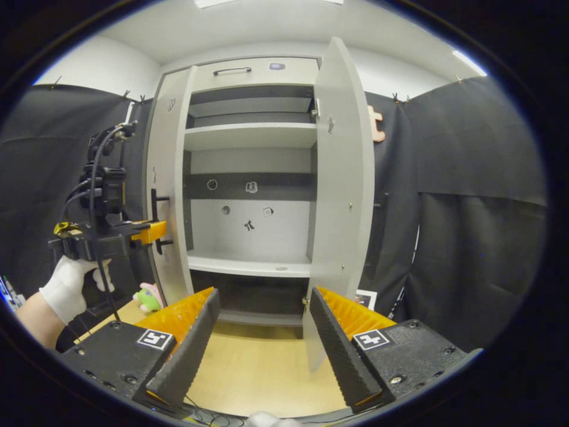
Check if the spot at <306, 228> is closer to camera than the spot at <211, 105>.
Answer: Nope
For the spot at <124, 145> and the spot at <277, 337>, which is farther from the camera?
Answer: The spot at <124, 145>
Camera-to-spot at <211, 197> range?
Answer: 75.8 cm
